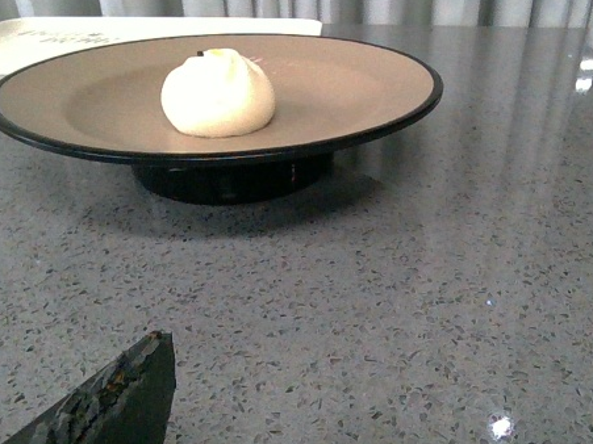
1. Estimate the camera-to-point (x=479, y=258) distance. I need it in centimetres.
20.8
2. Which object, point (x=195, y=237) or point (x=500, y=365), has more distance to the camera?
point (x=195, y=237)
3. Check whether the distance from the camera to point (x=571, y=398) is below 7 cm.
No.
